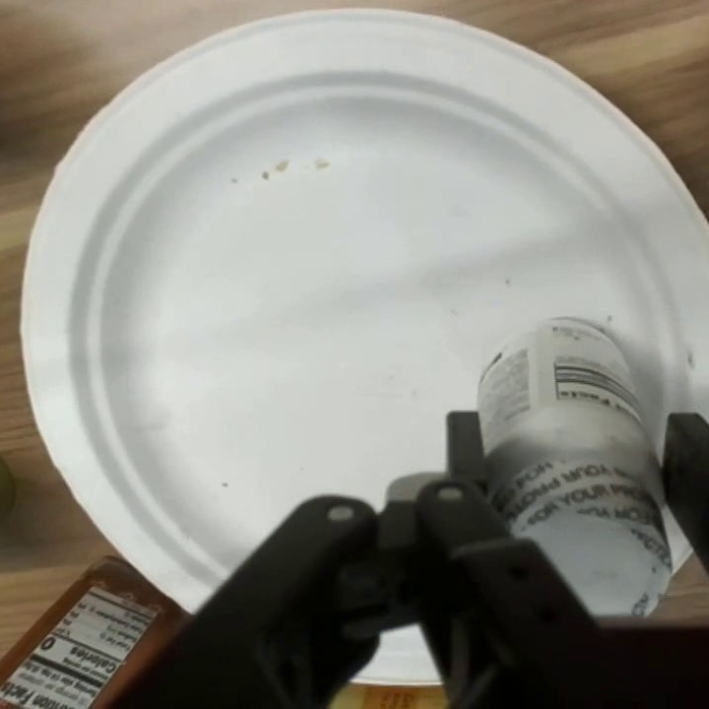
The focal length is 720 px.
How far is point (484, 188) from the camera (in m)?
0.21
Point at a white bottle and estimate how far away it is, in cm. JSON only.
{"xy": [565, 379], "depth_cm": 17.6}
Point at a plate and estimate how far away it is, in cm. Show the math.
Pixel: (286, 304)
Edge pixels: (26, 374), (680, 178)
Span in pixels = √((680 − 26)² + (374 − 178)²) = 683 px
Real span ≈ 21.4 cm
Depth = focal length × real span / span in pixels = 720 × 21.4 / 683 = 22.6 cm
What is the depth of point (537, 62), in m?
0.18
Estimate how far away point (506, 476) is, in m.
0.15
